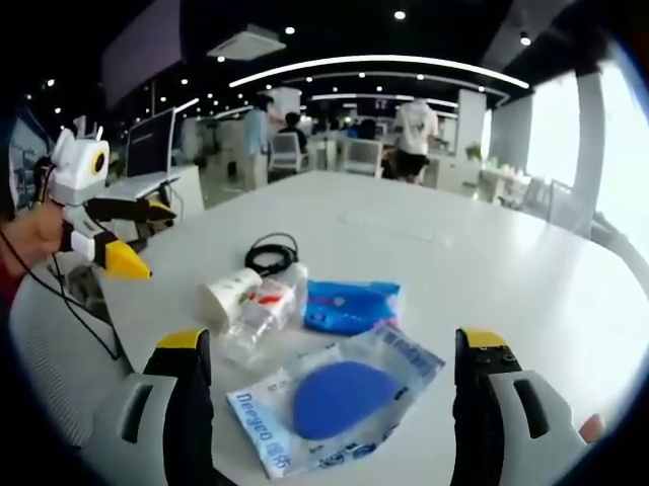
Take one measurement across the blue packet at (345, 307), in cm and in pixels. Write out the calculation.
True size ≈ 12.7 cm
Endpoints: (305, 307), (396, 309)
Size in the image = √((396 - 305)² + (309 - 307)²) = 91 px
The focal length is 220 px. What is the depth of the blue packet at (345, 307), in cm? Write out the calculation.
Depth = focal length · true size / size in the image = 220 · 12.7 / 91 = 30.7 cm
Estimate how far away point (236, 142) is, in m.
4.190
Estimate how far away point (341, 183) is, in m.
0.973
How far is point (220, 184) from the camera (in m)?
3.856
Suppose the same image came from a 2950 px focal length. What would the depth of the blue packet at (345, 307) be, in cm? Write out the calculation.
Depth = focal length · true size / size in the image = 2950 · 12.7 / 91 = 411.7 cm
